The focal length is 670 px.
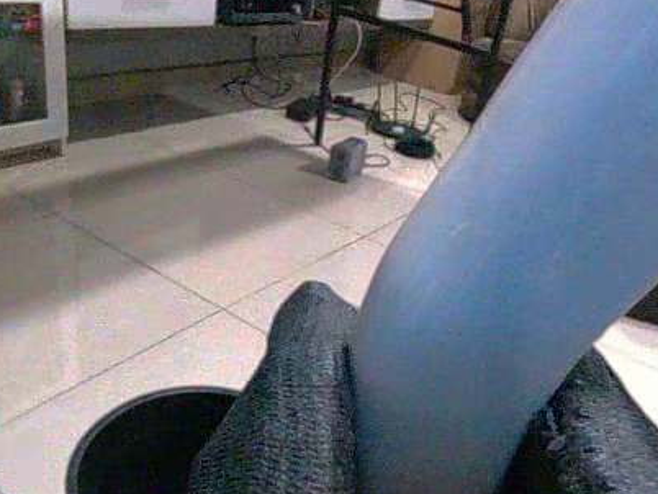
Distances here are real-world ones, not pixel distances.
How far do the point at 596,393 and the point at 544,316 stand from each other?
0.013 metres

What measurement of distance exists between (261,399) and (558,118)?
38 mm

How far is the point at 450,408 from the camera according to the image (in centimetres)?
6.4

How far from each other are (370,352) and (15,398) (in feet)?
3.432

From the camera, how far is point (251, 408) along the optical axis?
0.207 feet

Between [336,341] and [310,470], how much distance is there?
0.064 feet

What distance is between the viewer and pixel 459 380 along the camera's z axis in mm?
63

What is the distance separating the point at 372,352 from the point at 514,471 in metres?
0.019

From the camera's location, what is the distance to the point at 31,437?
920mm

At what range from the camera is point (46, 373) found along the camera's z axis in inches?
40.89

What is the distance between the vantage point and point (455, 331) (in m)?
0.062

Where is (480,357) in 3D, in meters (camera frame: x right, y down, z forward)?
(0.014, 0.010, 0.062)

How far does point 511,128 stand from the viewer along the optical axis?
0.199ft

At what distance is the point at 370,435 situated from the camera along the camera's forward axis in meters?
0.070

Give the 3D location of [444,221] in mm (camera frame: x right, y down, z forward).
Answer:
(11, -2, 64)

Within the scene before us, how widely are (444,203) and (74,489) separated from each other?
1.980 ft

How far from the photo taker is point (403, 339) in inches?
2.59

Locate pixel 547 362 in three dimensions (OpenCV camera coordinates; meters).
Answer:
(0.021, 0.011, 0.062)
